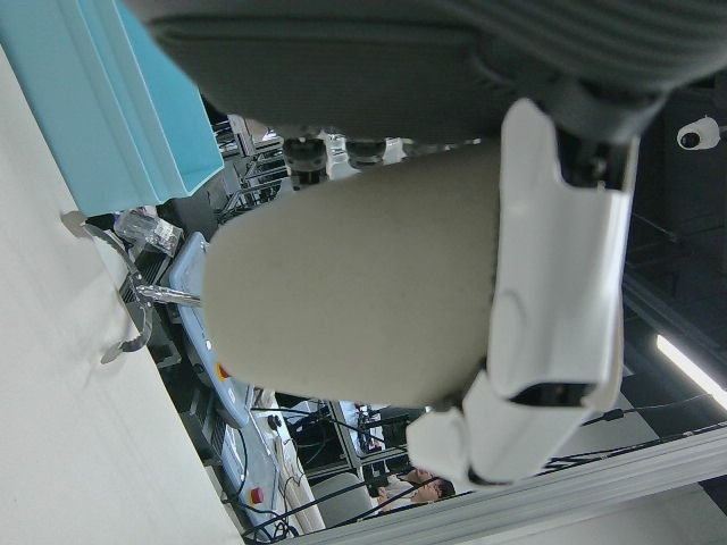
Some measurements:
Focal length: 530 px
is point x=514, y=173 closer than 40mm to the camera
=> Nope
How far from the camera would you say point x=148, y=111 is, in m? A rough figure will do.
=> Its depth is about 0.55m.
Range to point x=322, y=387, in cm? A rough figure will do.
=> It's about 12cm away.
